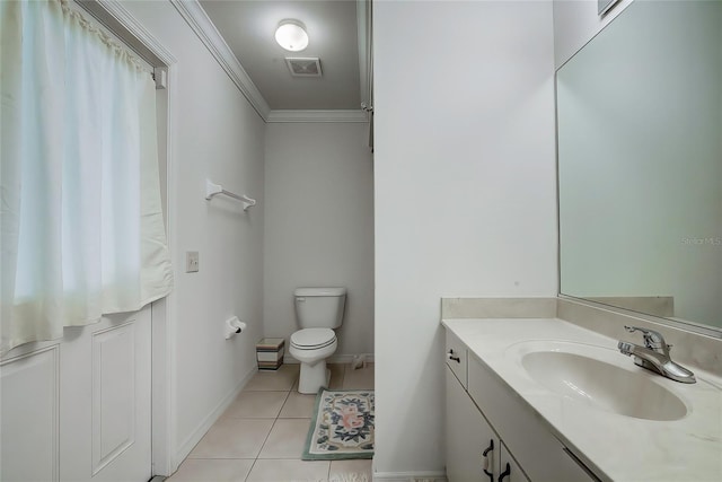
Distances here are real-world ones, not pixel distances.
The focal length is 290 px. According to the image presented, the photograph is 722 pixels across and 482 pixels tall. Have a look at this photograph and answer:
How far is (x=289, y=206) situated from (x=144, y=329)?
5.48 feet

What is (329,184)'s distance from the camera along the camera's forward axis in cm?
278

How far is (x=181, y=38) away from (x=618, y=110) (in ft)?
6.46

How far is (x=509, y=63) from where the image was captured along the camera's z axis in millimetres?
1318

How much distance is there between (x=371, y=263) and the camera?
279 cm

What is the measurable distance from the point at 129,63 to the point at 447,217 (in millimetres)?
1477

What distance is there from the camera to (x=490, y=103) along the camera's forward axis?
131 centimetres

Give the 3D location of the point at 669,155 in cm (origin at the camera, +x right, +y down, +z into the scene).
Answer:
(91, -25, 85)

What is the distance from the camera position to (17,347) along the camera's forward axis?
2.71ft

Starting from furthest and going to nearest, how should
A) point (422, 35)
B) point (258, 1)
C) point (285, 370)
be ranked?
1. point (285, 370)
2. point (258, 1)
3. point (422, 35)

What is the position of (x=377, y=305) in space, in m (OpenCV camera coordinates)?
(0.07, 0.29, 1.29)

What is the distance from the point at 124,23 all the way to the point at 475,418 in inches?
75.0

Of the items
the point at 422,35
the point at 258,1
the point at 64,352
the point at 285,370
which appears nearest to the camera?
the point at 64,352

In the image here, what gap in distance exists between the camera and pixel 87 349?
3.43 feet

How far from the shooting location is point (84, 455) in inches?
40.2

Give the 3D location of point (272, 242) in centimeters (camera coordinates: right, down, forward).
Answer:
(-85, 1, 278)

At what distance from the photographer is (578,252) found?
3.97 ft

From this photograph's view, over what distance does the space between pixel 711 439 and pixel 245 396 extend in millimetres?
2290

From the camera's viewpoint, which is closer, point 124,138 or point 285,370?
point 124,138

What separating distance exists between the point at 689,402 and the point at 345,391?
191cm

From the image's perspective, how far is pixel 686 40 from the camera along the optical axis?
31.8 inches

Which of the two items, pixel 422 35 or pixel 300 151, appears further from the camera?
pixel 300 151

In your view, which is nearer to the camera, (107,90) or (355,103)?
(107,90)
